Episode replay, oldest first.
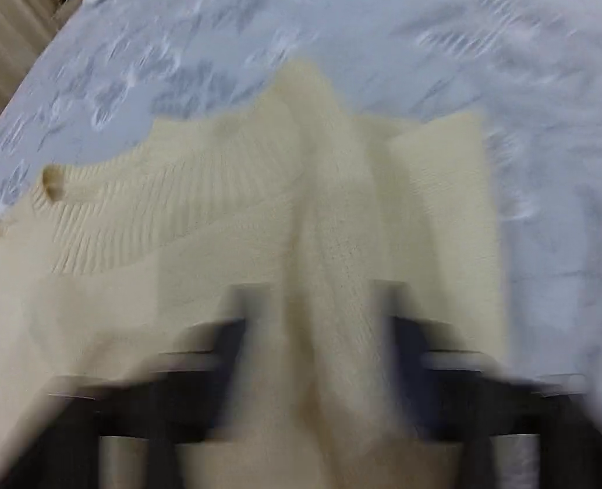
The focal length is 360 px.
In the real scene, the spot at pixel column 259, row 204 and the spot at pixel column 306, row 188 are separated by 0.027m, point to point.
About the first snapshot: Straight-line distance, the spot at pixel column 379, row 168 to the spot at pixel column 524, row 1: 0.244m.
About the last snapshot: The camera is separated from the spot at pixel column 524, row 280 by 0.140m.
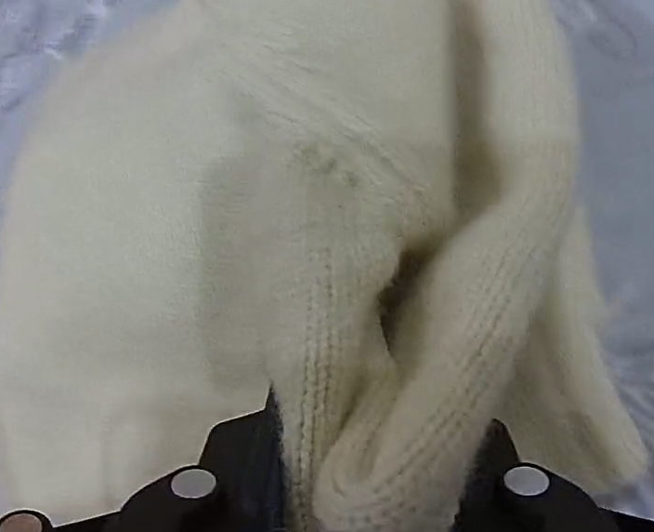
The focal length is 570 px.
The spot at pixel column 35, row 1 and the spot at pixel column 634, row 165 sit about 0.687m from each other.
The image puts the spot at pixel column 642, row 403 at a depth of 0.141m.
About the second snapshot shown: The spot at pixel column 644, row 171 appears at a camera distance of 0.159m.
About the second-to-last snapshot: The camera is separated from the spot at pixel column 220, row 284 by 0.174m.
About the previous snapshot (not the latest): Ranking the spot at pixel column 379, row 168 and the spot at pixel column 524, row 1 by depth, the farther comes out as the spot at pixel column 524, row 1.
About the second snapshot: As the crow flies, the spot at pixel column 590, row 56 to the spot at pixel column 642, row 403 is 0.120m.
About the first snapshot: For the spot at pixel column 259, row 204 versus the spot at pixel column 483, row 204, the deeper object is the spot at pixel column 259, row 204.
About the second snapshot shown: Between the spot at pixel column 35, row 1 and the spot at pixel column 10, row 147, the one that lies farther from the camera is the spot at pixel column 35, row 1.
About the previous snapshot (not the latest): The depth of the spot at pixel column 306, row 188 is 0.173m.
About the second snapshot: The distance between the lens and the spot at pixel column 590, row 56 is 0.179m.
